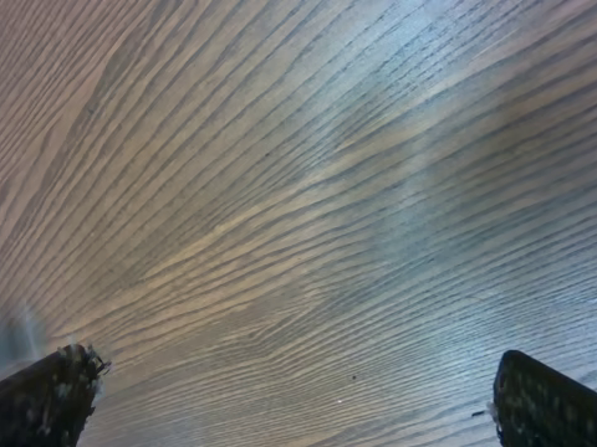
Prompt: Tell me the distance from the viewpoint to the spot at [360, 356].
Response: 250 mm

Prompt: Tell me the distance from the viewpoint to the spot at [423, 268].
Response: 215 mm

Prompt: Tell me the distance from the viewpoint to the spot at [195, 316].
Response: 288 mm

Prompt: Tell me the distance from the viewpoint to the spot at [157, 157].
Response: 252 mm

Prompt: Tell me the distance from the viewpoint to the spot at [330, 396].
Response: 270 mm

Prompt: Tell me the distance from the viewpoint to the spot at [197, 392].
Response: 319 mm

